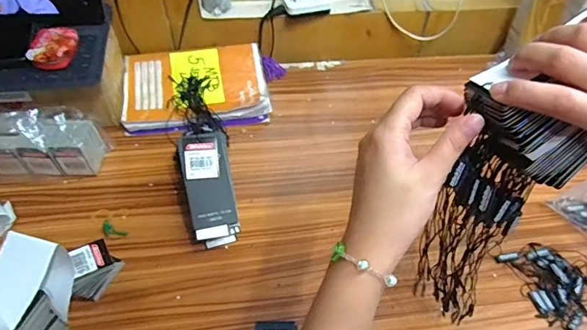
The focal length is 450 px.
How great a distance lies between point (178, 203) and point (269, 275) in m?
0.152

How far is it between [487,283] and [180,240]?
36.0 cm

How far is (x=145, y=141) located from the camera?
24.87 inches

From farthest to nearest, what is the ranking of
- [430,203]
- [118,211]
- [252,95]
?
[252,95]
[118,211]
[430,203]

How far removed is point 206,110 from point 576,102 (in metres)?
0.492

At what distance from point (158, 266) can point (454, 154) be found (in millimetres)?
353

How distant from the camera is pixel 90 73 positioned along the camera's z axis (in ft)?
1.849

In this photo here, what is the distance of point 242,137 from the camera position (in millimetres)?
640

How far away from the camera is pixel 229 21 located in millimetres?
714

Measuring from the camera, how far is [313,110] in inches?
26.69

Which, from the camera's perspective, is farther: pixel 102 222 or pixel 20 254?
pixel 102 222

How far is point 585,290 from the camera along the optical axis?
0.482 m

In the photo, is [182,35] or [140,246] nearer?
[140,246]

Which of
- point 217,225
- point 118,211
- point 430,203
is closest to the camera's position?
point 430,203

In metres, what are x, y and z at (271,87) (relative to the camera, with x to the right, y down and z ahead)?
(-0.033, -0.118, 0.715)

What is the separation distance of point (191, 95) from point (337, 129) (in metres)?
0.220

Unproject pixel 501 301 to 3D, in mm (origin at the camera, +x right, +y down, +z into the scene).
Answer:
(235, 154, 480)

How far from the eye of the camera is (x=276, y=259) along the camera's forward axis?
512 mm

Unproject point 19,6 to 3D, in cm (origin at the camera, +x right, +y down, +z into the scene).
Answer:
(-33.7, -19.2, 59.4)

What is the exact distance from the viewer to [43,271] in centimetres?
41.9

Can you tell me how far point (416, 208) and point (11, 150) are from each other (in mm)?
491

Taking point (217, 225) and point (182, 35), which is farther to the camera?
point (182, 35)

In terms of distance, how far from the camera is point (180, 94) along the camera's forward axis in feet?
2.223
